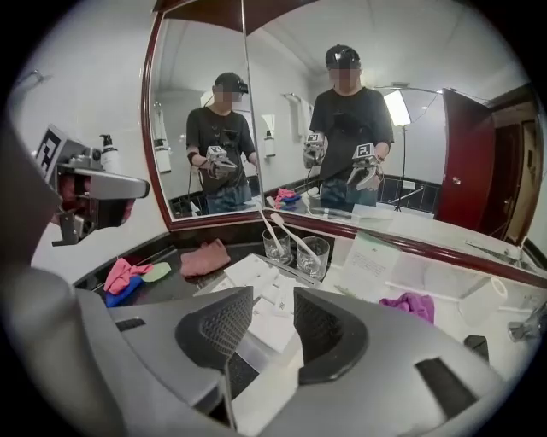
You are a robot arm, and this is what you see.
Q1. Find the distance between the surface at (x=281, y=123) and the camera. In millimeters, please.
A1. 850 mm

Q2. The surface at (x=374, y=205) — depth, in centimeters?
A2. 73.1 cm

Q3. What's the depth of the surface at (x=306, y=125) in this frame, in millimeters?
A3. 1007 mm

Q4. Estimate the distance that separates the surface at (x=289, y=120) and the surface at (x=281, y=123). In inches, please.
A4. 4.8 in

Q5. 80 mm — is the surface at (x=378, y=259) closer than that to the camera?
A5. no

